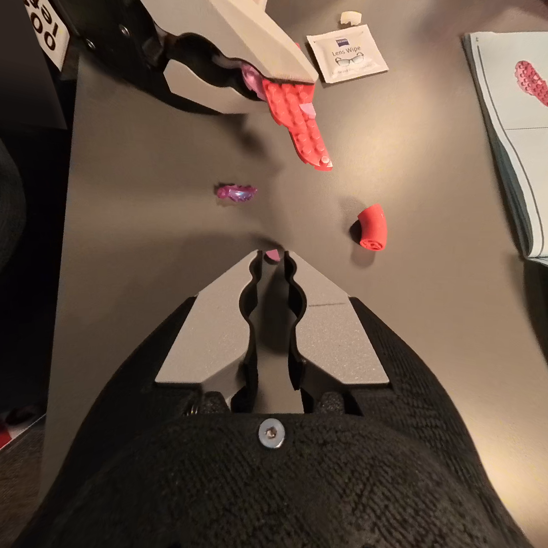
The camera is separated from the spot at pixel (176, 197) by 0.165 m.
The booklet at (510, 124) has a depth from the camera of 0.174 m.
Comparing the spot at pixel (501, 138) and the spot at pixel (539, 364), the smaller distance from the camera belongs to the spot at pixel (539, 364).
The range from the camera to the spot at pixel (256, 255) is 0.126 m.
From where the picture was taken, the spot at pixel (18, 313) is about 0.232 m away.
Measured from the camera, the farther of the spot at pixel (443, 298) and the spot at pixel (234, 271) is the spot at pixel (443, 298).
